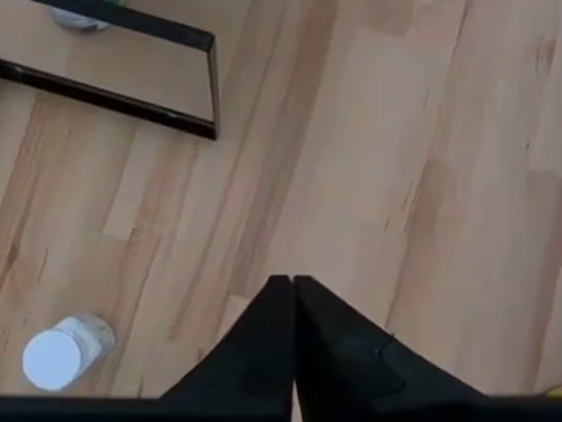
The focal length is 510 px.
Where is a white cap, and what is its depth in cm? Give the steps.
Position in the image: (55, 357)
Opposite edges: (31, 381), (74, 338)
Size in the image = √((74 - 31)² + (381 - 338)²) = 61 px
Actual size ≈ 3.9 cm
Depth = focal length × actual size / size in the image = 510 × 3.9 / 61 = 32.6 cm
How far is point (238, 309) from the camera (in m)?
0.426
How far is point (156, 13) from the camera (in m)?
0.407
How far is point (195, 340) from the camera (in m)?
0.421
